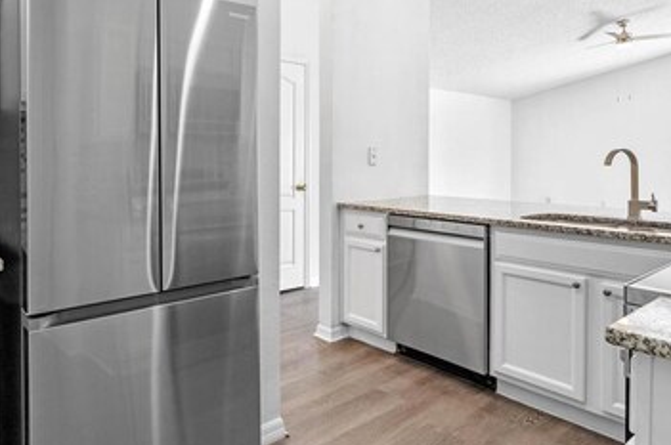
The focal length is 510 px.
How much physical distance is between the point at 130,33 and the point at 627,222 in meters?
2.40

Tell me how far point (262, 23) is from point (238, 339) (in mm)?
1261

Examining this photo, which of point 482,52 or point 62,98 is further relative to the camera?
point 482,52

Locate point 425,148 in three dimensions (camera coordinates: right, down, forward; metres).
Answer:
(0.66, -0.59, 3.99)

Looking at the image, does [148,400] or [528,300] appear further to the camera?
[528,300]

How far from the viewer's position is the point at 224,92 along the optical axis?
1720mm

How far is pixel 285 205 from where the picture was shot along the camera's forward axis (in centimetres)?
436

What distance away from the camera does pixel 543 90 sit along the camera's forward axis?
9196mm

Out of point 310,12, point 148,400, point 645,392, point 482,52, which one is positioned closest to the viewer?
point 645,392

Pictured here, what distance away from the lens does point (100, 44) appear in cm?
139

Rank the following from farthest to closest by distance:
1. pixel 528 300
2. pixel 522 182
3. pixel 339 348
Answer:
pixel 522 182 > pixel 339 348 > pixel 528 300

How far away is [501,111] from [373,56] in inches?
253

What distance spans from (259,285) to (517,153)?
855 cm

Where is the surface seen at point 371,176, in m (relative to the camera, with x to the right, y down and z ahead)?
(0.23, -0.33, 3.56)

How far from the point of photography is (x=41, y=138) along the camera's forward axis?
1314mm

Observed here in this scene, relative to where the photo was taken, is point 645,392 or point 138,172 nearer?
point 645,392

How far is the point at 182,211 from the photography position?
5.43ft

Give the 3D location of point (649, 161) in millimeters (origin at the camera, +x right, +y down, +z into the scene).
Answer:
(4687, -1009, 8529)

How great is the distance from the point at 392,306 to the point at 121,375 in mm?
1879

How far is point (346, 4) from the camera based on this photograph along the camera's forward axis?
3253 mm

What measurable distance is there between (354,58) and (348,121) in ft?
1.40

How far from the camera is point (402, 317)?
3.12m

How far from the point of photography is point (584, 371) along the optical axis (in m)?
2.44
